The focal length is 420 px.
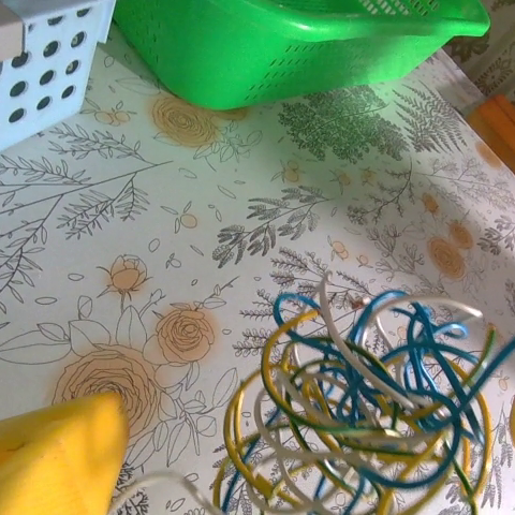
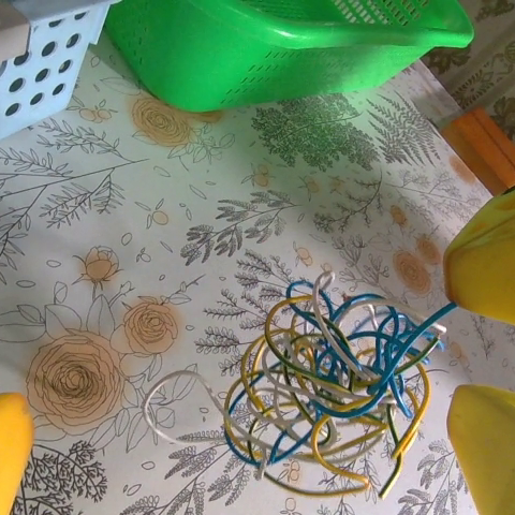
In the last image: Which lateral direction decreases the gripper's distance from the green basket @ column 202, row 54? Left.
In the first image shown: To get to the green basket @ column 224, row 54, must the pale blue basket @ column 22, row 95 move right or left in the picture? Right.
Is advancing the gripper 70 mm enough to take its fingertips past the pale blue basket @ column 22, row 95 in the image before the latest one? No.
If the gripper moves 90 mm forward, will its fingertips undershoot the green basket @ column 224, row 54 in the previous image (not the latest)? Yes.
